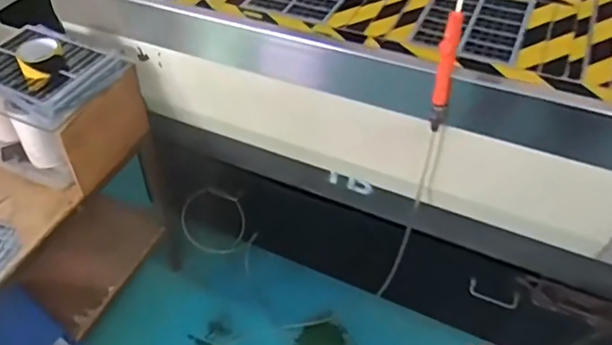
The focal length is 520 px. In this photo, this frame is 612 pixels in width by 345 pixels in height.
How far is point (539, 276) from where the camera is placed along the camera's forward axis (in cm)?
122.2

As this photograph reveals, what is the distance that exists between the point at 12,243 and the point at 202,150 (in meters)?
0.570

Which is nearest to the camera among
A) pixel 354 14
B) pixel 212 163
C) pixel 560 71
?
pixel 560 71

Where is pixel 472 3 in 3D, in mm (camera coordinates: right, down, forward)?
(355, -365, 1175)

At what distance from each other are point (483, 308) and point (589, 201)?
1.762 ft

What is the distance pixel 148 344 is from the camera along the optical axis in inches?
56.13

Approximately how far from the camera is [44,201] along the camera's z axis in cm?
108.0

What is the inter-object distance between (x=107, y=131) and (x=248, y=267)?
66.4 cm

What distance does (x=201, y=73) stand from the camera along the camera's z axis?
3.629 ft

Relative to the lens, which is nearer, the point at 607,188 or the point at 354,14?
the point at 607,188

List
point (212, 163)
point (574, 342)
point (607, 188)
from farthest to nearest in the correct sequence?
point (212, 163) → point (574, 342) → point (607, 188)

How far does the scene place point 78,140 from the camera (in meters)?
1.052

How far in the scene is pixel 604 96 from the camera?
0.957m

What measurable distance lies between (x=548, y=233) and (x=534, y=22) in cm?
45.6

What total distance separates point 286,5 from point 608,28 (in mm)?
647

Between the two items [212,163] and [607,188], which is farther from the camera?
[212,163]

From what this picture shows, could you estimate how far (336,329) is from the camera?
1.566 m

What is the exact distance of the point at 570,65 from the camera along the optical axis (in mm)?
999

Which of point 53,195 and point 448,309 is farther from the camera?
point 448,309

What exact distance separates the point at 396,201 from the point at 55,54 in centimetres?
79.7

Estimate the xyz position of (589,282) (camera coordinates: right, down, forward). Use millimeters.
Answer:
(573, 224, 1157)

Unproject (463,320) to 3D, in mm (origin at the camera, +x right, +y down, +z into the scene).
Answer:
(397, 379, 1416)

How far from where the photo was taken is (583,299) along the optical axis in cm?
121.3
